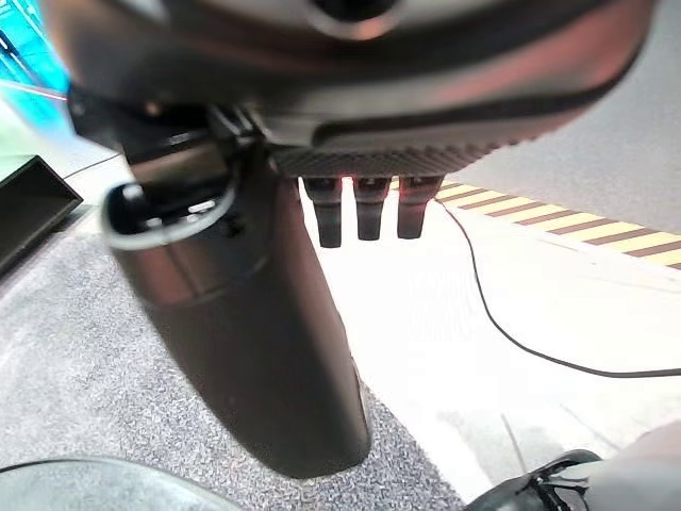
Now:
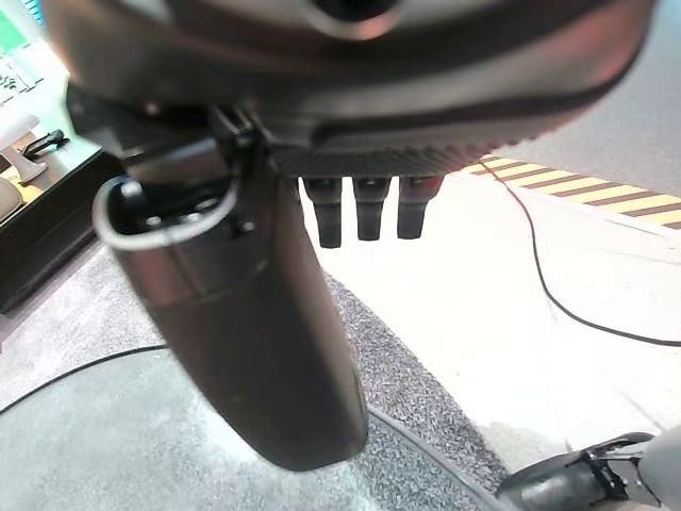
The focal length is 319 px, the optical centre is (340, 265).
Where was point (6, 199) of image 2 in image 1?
out of view
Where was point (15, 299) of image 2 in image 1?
out of view
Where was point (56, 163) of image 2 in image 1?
out of view
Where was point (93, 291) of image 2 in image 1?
[6, 332]
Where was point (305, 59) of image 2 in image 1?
on the gripper
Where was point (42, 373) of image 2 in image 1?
out of view
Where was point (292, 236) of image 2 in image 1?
on the gripper
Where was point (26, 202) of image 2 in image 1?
out of view
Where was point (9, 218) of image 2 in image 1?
out of view
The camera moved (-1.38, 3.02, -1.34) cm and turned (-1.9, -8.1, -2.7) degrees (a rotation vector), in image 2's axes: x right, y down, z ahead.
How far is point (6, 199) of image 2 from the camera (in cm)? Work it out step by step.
Same point in image 1: out of view, so can't triangulate
Estimated depth ≈ 95.7 cm
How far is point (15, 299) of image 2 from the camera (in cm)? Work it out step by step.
Same point in image 1: out of view, so can't triangulate
Estimated depth ≈ 93.1 cm
